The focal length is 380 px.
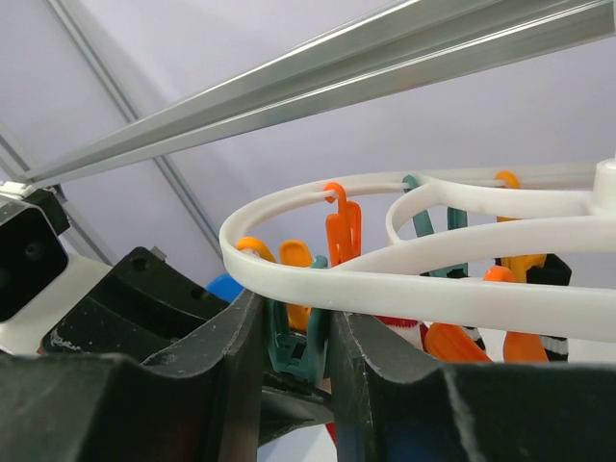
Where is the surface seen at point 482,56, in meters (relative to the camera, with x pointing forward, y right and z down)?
(0.127, 0.059, -0.061)

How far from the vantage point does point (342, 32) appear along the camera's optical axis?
15.0 centimetres

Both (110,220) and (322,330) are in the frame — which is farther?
(110,220)

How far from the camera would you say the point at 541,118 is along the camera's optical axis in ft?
1.377

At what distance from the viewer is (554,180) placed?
16.4 centimetres

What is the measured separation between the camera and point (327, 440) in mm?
564

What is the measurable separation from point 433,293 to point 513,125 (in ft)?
1.387

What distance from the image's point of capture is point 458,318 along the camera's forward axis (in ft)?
0.327

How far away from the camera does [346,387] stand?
0.096 m

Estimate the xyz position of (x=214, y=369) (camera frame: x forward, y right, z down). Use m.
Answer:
(0.065, -0.016, 0.023)

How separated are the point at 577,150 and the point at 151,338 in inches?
18.58

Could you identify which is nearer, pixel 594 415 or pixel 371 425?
pixel 594 415

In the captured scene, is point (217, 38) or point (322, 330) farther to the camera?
point (217, 38)

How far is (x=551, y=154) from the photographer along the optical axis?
0.437m

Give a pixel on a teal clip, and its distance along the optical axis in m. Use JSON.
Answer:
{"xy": [287, 346], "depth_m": 0.143}

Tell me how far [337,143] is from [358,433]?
0.558 metres

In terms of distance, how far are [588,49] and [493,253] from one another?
36.6 centimetres

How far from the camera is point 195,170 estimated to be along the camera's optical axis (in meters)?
0.890
